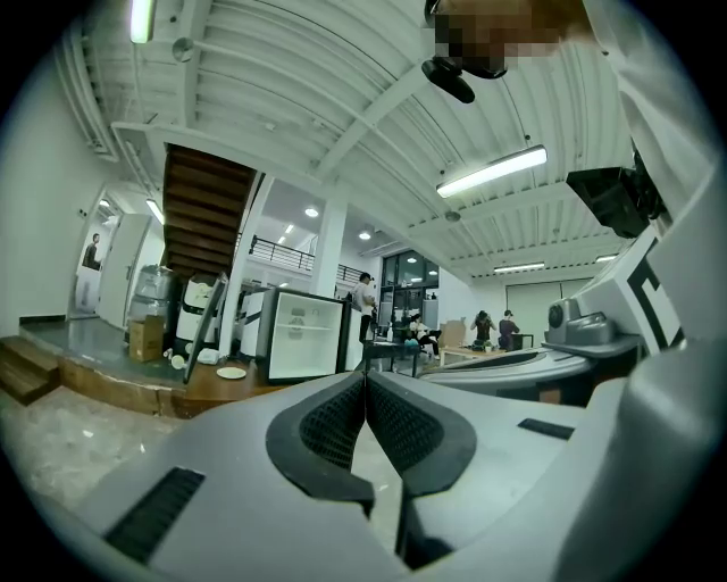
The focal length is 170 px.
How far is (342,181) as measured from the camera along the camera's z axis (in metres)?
2.56

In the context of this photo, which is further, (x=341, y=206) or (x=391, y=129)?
(x=341, y=206)

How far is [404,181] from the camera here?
244.1cm

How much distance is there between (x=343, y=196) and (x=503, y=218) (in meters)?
3.18

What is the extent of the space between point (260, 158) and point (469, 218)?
3523mm

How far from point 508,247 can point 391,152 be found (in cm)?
402.7

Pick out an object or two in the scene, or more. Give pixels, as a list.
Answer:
- fridge [302,333]

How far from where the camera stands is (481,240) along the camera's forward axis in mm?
3764

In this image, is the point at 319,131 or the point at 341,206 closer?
the point at 319,131

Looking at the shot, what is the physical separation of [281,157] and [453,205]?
2.96m

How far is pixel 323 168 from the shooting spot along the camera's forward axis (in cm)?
212.9

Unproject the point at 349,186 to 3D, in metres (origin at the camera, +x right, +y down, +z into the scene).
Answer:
(-0.254, -1.713, 2.645)

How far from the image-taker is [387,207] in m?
3.18

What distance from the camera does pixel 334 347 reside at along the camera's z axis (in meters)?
1.19

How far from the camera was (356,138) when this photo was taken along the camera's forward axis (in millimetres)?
1603

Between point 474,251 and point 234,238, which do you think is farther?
point 474,251

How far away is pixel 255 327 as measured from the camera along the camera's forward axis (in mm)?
2070

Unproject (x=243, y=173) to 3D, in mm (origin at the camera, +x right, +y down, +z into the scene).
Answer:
(-1861, -1778, 2031)
